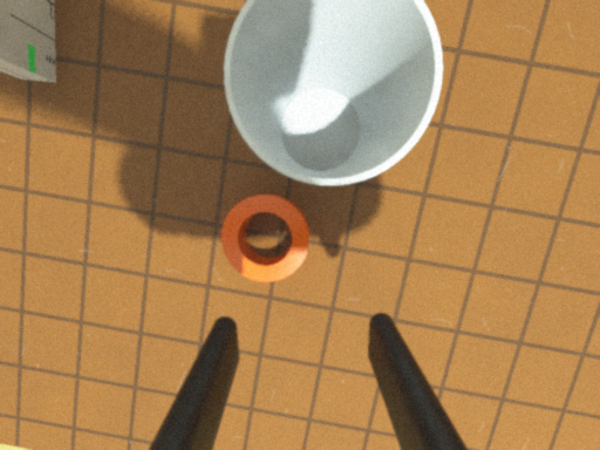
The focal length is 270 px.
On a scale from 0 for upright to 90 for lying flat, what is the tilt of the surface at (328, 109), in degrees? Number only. 90
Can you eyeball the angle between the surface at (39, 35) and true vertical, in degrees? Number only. 0
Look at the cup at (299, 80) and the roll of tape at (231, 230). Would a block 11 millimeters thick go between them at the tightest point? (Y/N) Y.
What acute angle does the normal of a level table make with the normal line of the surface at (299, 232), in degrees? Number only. 0
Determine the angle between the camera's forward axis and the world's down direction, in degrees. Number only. 8
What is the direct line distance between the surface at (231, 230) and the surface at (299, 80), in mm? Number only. 91
